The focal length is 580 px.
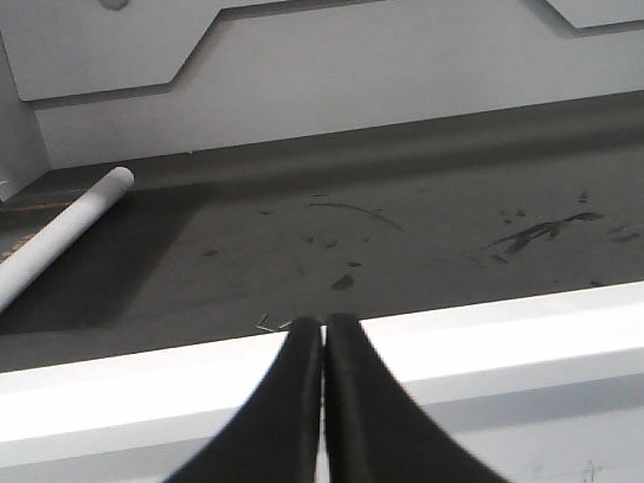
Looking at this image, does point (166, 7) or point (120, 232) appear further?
point (166, 7)

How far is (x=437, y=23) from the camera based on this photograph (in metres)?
1.03

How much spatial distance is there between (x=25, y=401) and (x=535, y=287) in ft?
1.20

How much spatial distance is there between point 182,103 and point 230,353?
769 millimetres

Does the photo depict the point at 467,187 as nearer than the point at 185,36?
Yes

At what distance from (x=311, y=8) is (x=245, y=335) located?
0.73 m

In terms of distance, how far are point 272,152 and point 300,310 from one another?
1.886 ft

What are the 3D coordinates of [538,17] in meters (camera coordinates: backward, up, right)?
(-1.036, 0.403, 0.388)

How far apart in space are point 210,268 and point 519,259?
0.933 ft

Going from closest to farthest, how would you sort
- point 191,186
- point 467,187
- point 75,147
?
point 467,187, point 191,186, point 75,147

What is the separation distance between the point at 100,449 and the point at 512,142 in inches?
27.73

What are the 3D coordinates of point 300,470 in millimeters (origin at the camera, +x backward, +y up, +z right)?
(-71, -27, -3)

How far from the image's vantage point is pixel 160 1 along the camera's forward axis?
96.7 cm

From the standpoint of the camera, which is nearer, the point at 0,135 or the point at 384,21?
the point at 0,135

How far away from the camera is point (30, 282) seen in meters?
0.56

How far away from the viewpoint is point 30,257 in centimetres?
57.0

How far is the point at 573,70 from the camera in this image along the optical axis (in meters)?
1.08

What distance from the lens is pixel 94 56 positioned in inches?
39.06

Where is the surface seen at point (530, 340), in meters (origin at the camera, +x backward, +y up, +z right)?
(-0.365, -0.060, 0.128)

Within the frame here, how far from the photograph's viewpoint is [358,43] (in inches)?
40.60

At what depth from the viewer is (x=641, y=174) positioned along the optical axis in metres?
0.66

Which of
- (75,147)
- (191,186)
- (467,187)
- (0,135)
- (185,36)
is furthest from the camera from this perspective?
(75,147)

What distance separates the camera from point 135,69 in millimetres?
1007
